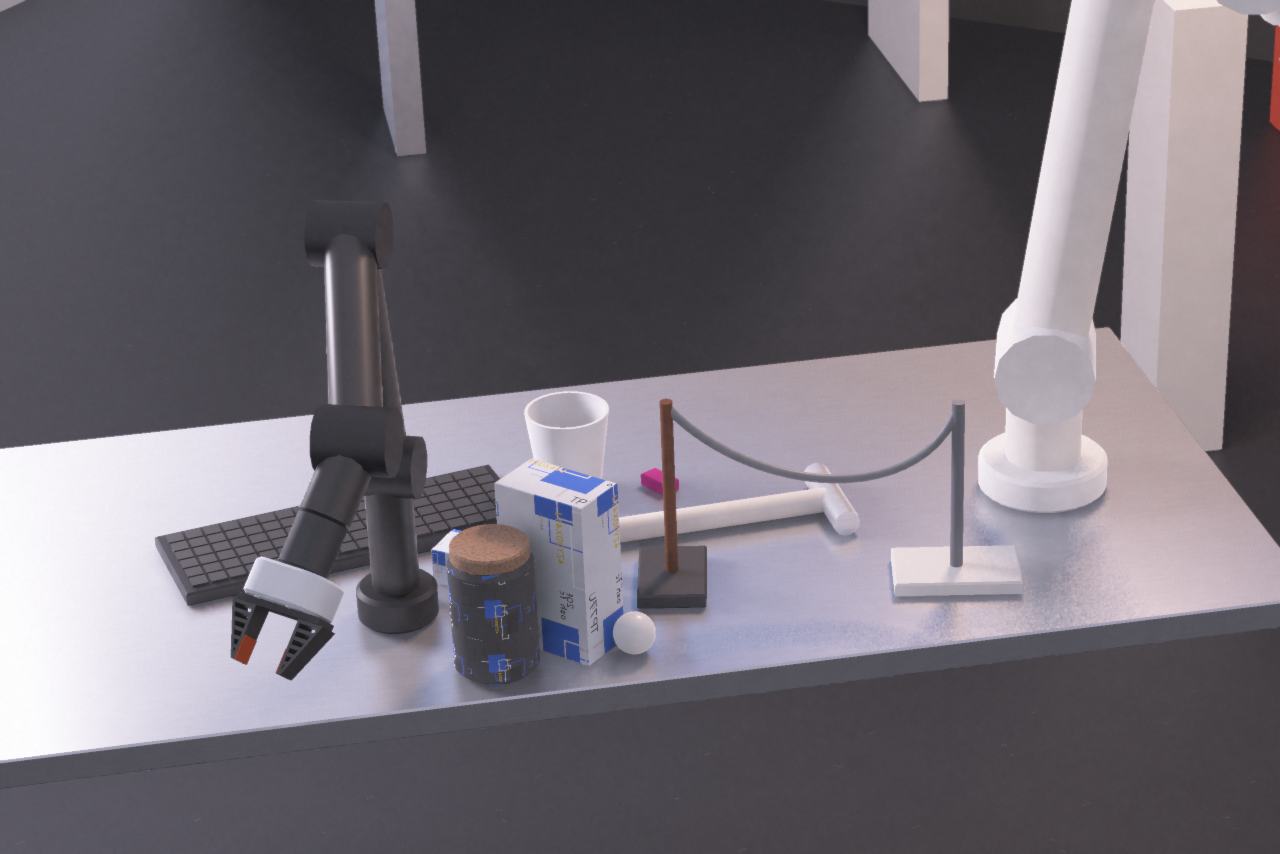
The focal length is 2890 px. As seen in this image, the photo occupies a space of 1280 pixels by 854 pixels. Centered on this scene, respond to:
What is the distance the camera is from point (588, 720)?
372.3cm

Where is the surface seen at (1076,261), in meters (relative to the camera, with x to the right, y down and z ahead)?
(0.424, -0.161, 2.810)

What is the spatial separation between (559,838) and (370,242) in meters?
1.184

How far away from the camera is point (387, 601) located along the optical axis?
107.58 inches

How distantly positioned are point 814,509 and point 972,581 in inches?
8.52

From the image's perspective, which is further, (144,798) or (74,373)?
(74,373)

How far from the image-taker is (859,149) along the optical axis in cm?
547.3

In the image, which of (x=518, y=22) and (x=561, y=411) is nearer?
(x=561, y=411)

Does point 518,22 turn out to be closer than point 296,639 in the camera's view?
No

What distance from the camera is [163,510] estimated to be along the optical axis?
2.987 metres

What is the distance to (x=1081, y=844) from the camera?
11.284ft

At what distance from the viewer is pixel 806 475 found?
2.753 metres

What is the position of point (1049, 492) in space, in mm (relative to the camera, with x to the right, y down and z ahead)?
(410, 66, 2896)

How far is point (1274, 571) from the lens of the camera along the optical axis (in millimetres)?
2790

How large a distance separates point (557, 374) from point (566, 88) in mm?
1329

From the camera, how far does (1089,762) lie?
3.594m

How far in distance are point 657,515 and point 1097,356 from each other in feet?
2.053
